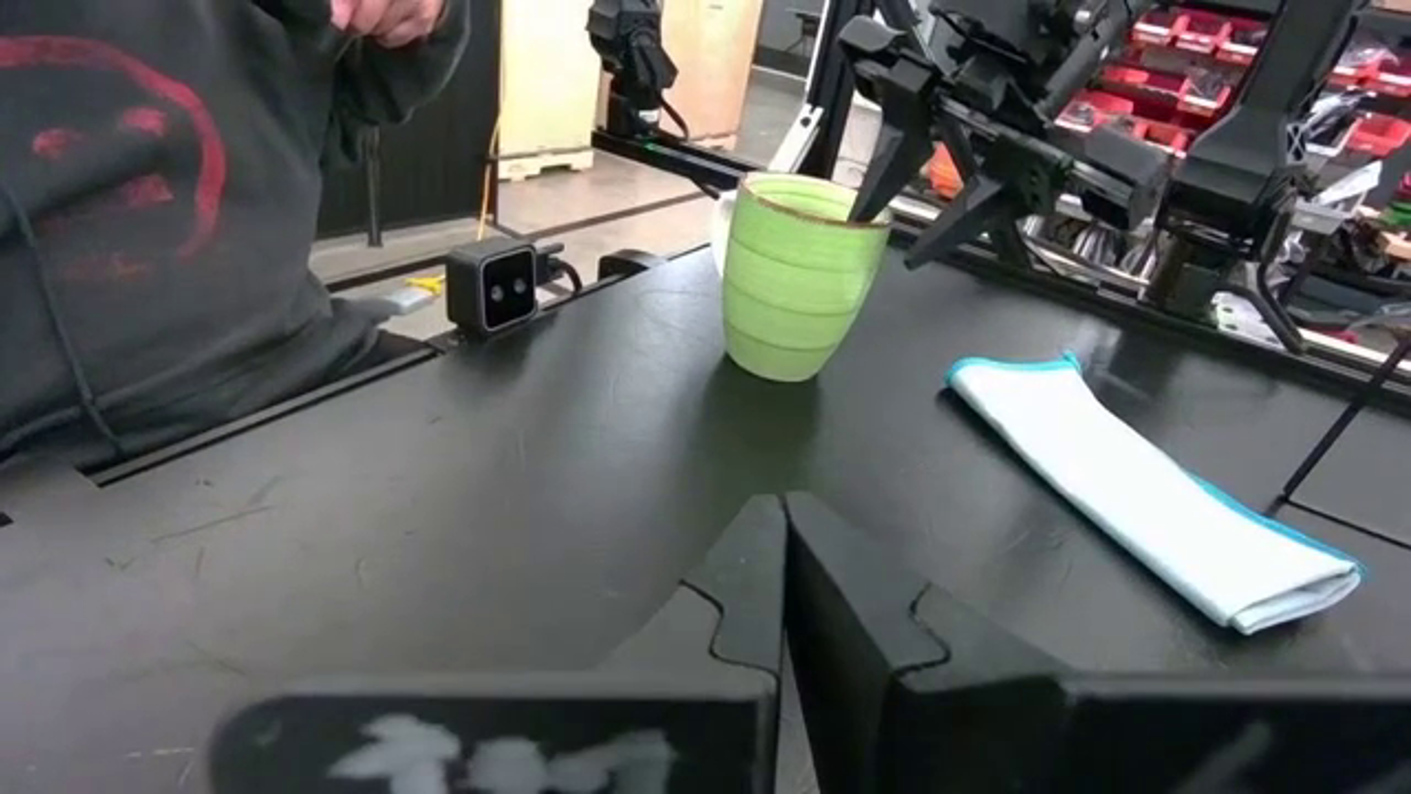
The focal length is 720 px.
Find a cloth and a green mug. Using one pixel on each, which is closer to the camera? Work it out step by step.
Cloth: at (1257, 574), depth: about 31.6 cm
Green mug: at (801, 256), depth: about 38.1 cm
Comparison: 31.6 < 38.1
Answer: cloth
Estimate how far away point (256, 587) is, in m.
0.247
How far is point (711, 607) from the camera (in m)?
0.068
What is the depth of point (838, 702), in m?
0.071
